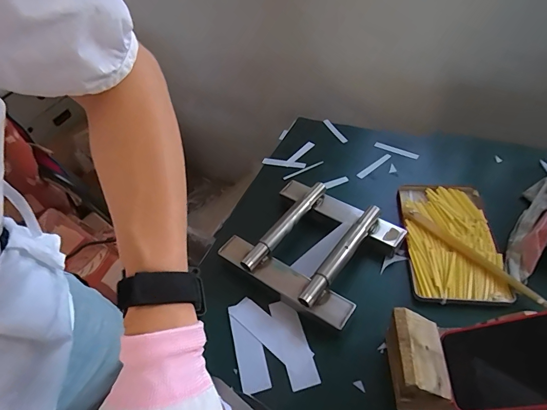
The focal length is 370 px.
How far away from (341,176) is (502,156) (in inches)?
10.63

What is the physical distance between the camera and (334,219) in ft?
1.755

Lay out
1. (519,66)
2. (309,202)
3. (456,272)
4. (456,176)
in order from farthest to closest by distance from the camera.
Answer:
(519,66) → (456,176) → (309,202) → (456,272)

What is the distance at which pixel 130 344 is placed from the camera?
10.03 inches

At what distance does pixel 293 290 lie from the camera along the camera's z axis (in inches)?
18.06

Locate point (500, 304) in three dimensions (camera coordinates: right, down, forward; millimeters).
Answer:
(271, 119, 442)

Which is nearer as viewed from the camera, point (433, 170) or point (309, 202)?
point (309, 202)

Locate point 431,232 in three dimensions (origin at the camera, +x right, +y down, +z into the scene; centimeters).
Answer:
(21.9, 3.9, 51.2)

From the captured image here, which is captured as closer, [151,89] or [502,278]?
[151,89]

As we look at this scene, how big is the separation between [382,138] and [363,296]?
31.8cm

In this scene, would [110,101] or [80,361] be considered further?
[80,361]

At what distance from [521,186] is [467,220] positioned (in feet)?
0.682

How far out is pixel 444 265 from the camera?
47.9cm

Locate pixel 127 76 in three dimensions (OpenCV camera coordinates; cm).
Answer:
(-10.9, -9.6, 27.7)

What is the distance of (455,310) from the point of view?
455 mm

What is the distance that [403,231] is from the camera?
1.668 ft

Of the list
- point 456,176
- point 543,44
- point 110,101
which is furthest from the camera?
point 543,44

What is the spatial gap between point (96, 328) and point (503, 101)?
138.0cm

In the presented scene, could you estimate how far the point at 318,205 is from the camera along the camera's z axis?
0.553m

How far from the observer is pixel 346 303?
17.45 inches

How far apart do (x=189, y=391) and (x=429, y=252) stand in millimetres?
366

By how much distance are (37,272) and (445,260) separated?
1.566ft

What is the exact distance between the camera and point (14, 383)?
313 mm
